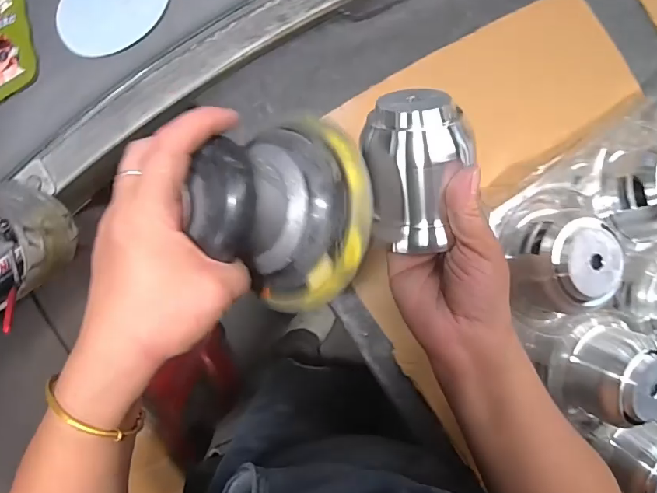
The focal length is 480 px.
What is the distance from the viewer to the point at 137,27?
38.8 centimetres

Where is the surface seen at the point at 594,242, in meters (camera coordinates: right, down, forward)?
(0.173, -0.006, 0.280)

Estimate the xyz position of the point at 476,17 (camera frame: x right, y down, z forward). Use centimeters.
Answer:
(14.9, -23.7, 43.6)

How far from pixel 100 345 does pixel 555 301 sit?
27.7 centimetres

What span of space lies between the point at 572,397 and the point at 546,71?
31.9 centimetres

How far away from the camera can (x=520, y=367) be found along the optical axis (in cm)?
26.7

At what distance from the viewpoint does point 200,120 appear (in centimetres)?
21.1

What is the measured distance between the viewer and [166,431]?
0.638m

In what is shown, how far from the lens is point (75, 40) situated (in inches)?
15.24

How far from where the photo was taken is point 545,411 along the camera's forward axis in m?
0.264

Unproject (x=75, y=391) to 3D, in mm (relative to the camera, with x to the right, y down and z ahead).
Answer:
(-128, 70, 210)

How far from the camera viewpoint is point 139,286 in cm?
20.3

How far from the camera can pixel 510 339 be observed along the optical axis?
268 mm

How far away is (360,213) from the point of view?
0.258 meters
